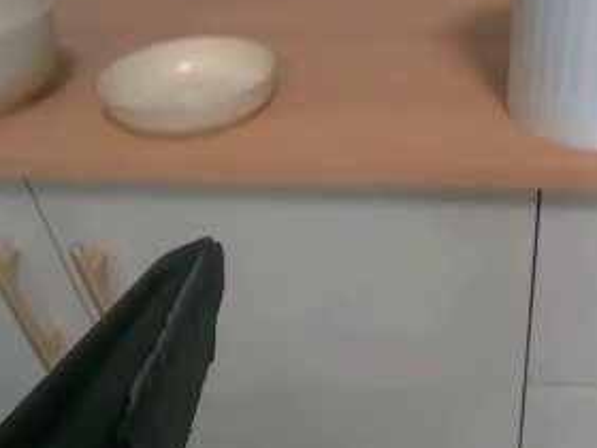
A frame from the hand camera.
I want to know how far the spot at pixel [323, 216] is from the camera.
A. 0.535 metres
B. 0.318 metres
A
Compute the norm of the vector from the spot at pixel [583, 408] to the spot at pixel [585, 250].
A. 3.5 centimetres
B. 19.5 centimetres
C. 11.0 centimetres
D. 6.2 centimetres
B
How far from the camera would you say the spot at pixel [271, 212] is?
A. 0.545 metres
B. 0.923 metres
A
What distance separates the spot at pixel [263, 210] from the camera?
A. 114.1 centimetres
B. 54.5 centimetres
B
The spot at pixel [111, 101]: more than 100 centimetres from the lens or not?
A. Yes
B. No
B
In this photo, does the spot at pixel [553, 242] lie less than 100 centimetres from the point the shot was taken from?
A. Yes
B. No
A
